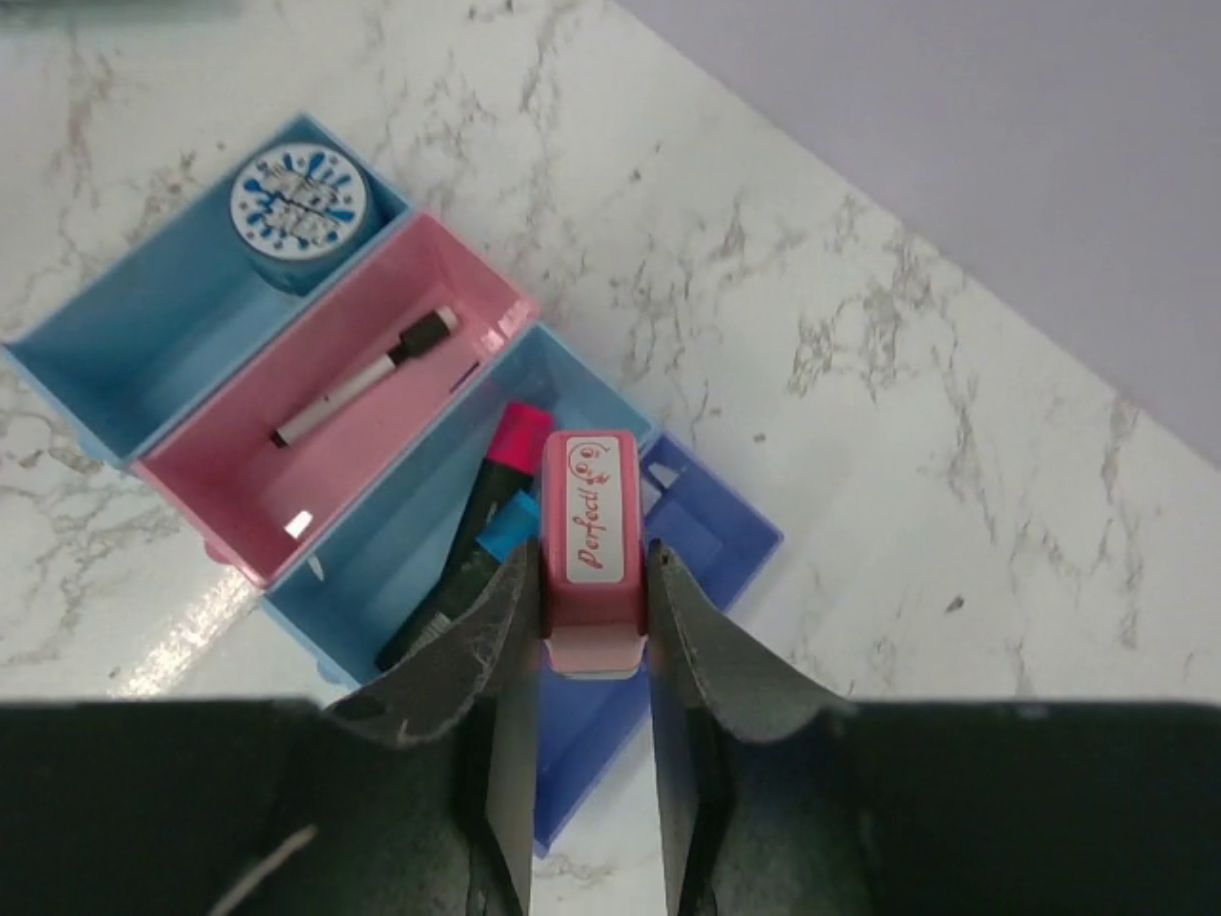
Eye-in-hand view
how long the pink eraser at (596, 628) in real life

Around 1.9 inches

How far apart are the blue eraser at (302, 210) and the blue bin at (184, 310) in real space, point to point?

Around 3.6 inches

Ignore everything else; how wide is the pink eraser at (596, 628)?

Around 0.7 inches

